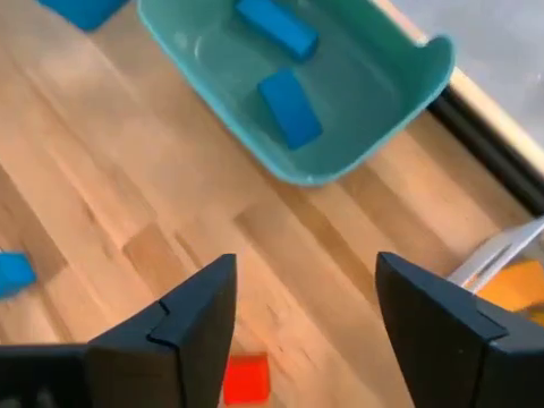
> The red block at (245, 377) is how far from the camera in m? A rough figure will do.
About 0.27 meters.
> Give the depth of the spot at (20, 66) relative to the camera. Measure in m. A rough figure will do.
About 0.36 meters.
> Which is the far one, the spot at (28, 138) or the spot at (528, 183)?
The spot at (28, 138).
> Does the camera see the spot at (169, 330) from a shorter distance than the spot at (465, 194)?
Yes.
> Tell me how far it is between the spot at (28, 138) and the red block at (245, 377). Measure in m. A rough figure will do.
About 0.29 meters.
